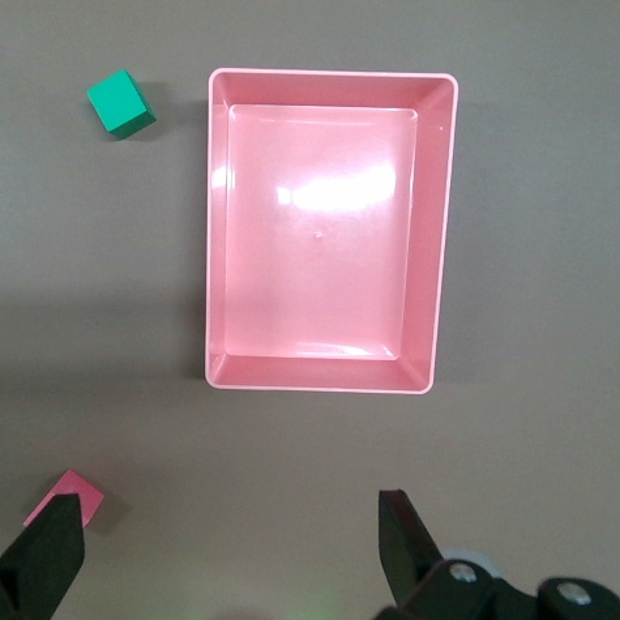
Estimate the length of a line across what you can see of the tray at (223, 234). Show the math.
Real size ~ 32.8 cm
Edges: (324, 391), (333, 71)
Apparent size = sqrt((333 - 324)**2 + (391 - 71)**2) = 320 px
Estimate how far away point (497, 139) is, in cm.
58.1
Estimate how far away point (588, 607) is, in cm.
9.1
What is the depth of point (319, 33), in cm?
56.7
